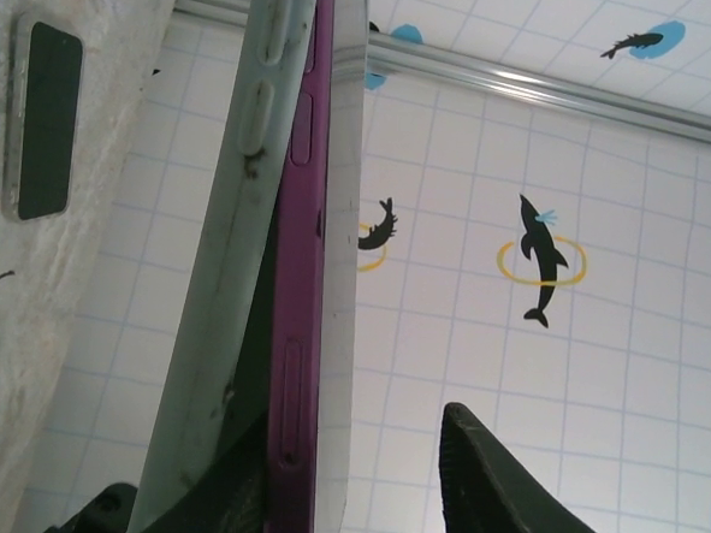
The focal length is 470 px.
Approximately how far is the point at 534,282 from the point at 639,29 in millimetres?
342

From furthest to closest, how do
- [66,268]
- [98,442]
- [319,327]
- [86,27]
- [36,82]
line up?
[98,442] → [66,268] → [86,27] → [36,82] → [319,327]

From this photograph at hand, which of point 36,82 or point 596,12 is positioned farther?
point 596,12

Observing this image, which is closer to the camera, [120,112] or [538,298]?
[120,112]

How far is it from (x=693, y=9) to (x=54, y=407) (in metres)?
0.88

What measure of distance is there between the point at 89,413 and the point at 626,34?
2.650 feet

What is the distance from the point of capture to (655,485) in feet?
2.09

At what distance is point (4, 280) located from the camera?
369 millimetres

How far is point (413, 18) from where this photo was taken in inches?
24.81

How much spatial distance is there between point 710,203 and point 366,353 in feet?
1.94

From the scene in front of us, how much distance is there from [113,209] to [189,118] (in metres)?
0.16

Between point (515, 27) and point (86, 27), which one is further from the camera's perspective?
point (515, 27)

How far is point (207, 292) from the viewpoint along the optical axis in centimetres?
8.2

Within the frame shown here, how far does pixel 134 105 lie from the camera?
1.755 ft

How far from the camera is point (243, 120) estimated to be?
0.263 ft

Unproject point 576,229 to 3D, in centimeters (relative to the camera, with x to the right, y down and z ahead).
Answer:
(32.5, -5.5, 68.7)

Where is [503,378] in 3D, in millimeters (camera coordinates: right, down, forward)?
(200, 151, 634)

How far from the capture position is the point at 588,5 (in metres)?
0.56

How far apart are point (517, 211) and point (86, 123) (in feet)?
1.79

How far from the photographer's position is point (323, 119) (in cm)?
8.2

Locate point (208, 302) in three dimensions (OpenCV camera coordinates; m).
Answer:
(-0.025, 0.006, 0.082)

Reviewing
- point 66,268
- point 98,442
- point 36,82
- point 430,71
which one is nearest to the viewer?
point 36,82

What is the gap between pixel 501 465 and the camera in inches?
2.66
